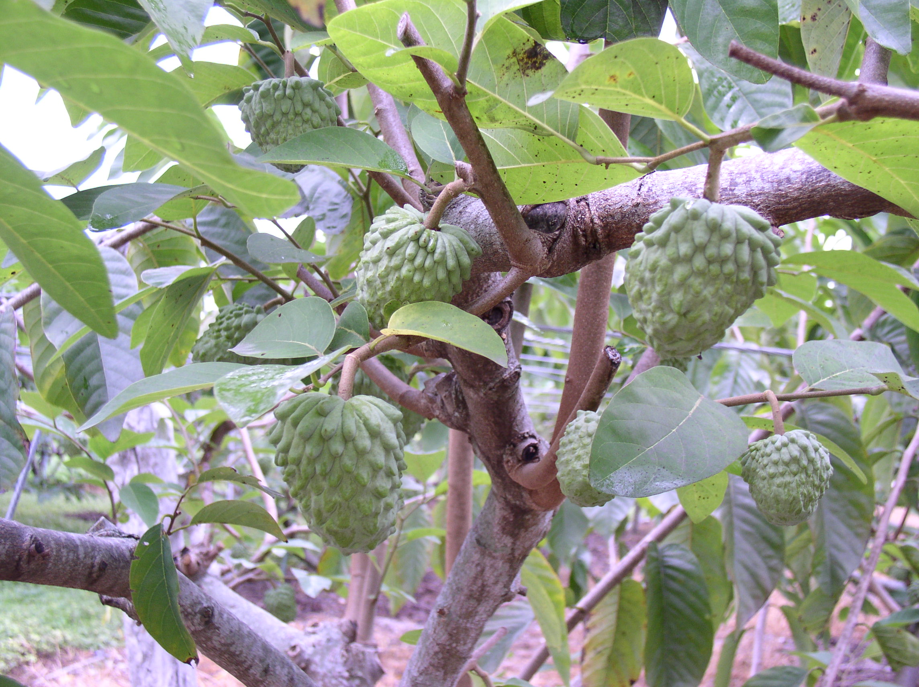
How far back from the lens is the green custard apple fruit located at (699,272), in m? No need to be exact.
The camera is 0.49 metres from the green custard apple fruit located at (699,272).
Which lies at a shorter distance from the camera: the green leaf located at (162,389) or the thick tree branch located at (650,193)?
The green leaf, it seems.
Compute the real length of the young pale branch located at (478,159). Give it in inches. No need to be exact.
My estimate is 7 inches.
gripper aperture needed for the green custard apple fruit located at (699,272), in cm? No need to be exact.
10 centimetres, roughly.
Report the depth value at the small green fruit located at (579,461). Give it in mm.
The small green fruit located at (579,461) sits about 622 millimetres away.
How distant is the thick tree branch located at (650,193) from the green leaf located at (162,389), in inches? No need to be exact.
Looks like 14 inches.
